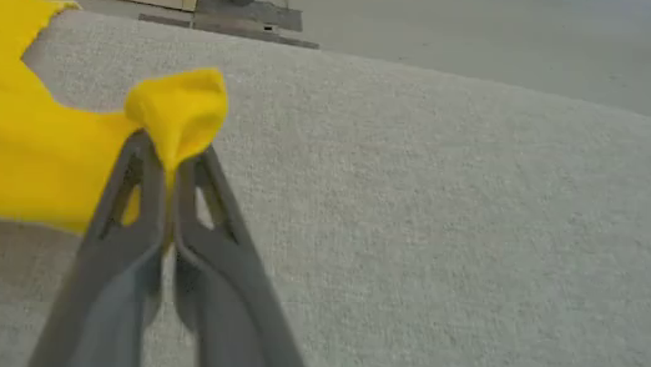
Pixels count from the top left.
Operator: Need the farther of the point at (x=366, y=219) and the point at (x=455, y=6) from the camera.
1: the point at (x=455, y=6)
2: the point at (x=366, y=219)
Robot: 1
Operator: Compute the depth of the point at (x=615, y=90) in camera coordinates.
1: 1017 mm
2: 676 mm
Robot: 1
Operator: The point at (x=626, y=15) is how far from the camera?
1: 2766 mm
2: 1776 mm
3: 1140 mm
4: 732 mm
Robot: 3
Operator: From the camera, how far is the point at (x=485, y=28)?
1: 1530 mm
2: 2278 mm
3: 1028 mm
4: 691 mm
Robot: 3
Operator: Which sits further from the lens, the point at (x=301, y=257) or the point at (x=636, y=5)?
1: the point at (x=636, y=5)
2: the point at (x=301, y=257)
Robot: 1
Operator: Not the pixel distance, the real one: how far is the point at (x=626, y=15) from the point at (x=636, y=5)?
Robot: 21 mm
